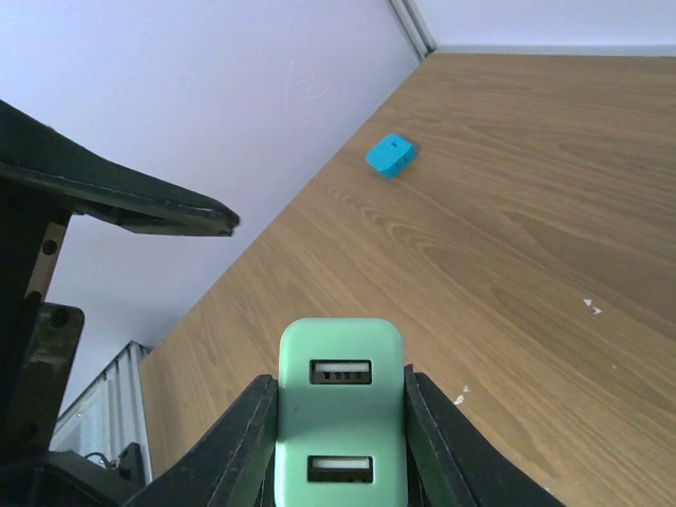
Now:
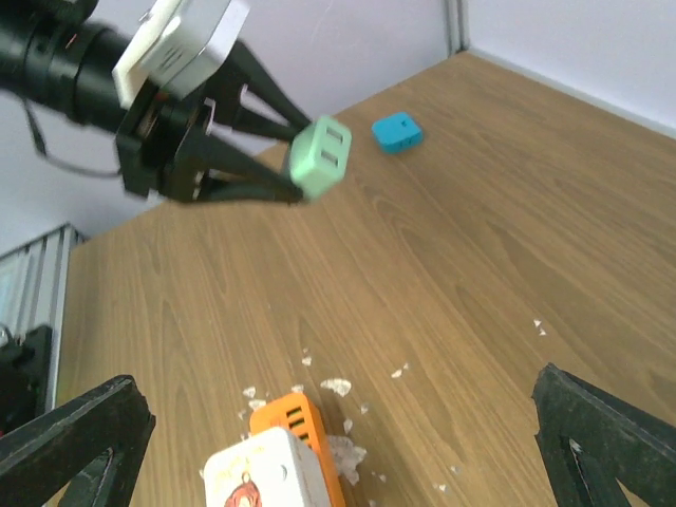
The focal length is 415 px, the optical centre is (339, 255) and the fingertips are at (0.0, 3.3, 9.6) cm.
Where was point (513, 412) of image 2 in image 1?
[593, 408]
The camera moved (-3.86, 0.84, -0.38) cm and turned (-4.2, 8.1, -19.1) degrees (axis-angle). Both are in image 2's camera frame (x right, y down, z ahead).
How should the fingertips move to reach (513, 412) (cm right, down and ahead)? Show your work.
In image 1: (593, 408)
Lens distortion: small
Without the rotation = (593, 408) rotated by (4.2, -8.1, 19.1) degrees = (462, 425)
Shift in x = 462 - 513 = -51 px
Pixels from centre = 462 - 339 = 123 px
Depth = (focal length × move right - pixels from centre × move ahead) / shift = (415 × (-3.86) - 123 × (-0.38)) / (-51) = (-1601.9 - (-46.74)) / (-51) = -1555.16 / (-51) = 30.5 cm
Right of the camera ≈ 12.9 cm
Down from the camera ≈ 11.6 cm
Offset = (right, down, depth) - fingertips = (12.9, 11.6, 30.5) - (0.0, 3.3, 9.6) = (12.9, 8.3, 20.9) cm
Between the fingers? no
